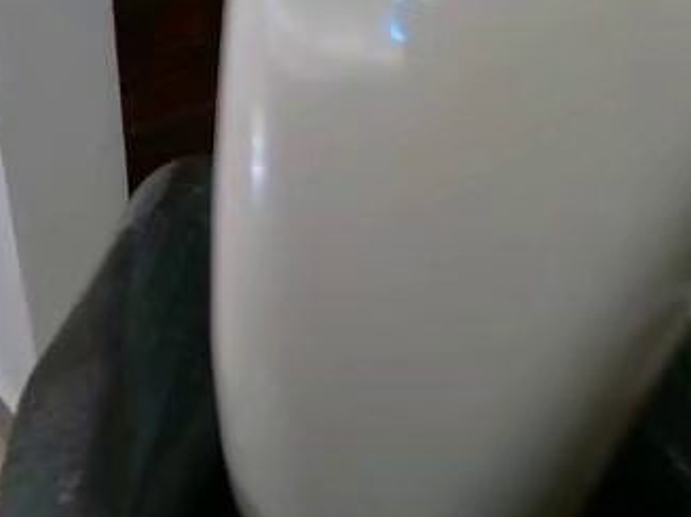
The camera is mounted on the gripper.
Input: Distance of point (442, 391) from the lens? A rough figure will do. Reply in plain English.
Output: Maybe 7 cm.
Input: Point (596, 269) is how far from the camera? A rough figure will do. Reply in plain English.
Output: 6 cm, roughly.
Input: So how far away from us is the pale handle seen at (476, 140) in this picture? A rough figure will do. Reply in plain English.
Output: Roughly 6 cm from the viewpoint.
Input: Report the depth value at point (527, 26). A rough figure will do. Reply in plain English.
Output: I'd say 6 cm.
